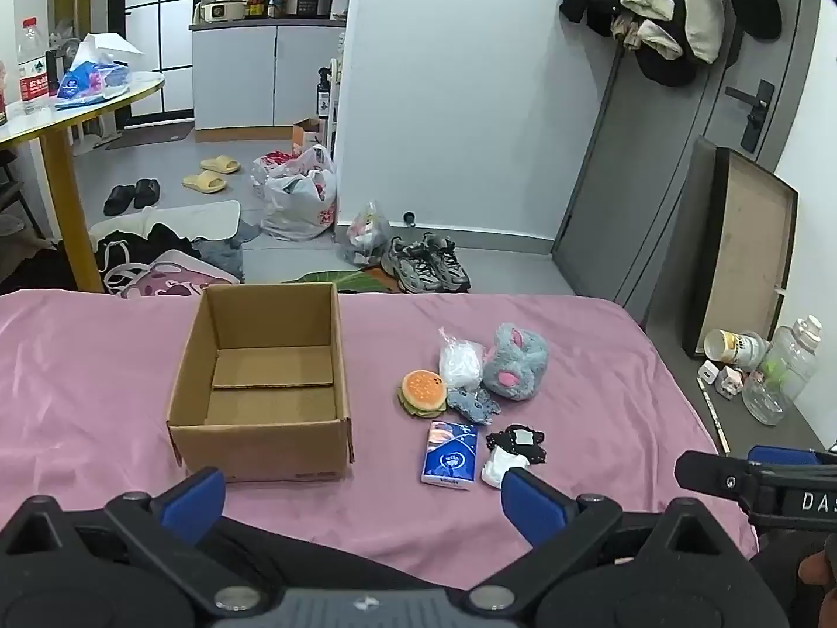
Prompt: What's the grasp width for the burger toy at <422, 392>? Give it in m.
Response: roughly 0.054m

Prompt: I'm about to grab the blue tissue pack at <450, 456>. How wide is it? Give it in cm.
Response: roughly 5.3cm

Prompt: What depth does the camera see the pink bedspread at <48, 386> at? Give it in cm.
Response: roughly 44.9cm

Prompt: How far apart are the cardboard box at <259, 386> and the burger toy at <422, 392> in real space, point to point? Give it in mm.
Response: roughly 182mm

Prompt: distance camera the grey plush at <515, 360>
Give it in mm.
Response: roughly 478mm

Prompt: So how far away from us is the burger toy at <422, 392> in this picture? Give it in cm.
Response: roughly 47.6cm

